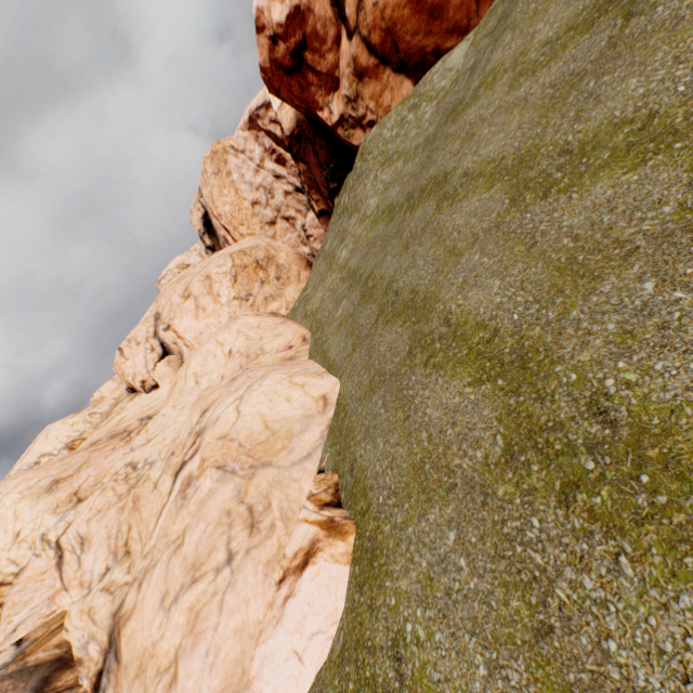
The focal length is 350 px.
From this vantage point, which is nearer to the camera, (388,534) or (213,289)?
(388,534)

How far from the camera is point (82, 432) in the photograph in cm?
3547

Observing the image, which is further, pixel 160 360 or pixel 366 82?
pixel 160 360

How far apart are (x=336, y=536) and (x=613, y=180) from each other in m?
6.07

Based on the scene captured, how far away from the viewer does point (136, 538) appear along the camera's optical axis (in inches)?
378

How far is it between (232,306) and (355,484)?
2303cm

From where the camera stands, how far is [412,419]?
17.3ft

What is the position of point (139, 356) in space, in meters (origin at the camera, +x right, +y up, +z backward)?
(-19.22, -0.95, -32.12)

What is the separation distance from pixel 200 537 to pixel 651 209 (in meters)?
9.58

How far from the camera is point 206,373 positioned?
57.0 feet

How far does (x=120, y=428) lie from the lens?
26.8 metres

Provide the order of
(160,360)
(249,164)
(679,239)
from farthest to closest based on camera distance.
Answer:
(249,164) → (160,360) → (679,239)

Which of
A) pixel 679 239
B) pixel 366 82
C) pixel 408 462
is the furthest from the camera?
pixel 366 82

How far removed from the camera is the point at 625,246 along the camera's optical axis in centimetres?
360

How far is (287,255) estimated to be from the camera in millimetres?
30219

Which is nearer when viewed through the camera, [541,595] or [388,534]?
[541,595]

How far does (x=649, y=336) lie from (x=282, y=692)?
595 cm

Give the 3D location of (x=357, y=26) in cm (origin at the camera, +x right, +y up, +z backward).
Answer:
(61, 1721, -1864)

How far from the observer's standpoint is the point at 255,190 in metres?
58.7

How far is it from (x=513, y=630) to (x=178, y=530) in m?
8.18

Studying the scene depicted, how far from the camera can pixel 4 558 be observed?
17594 millimetres

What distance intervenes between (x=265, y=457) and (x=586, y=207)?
322 inches

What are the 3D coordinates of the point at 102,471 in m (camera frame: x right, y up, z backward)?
(-14.78, -7.57, -20.97)
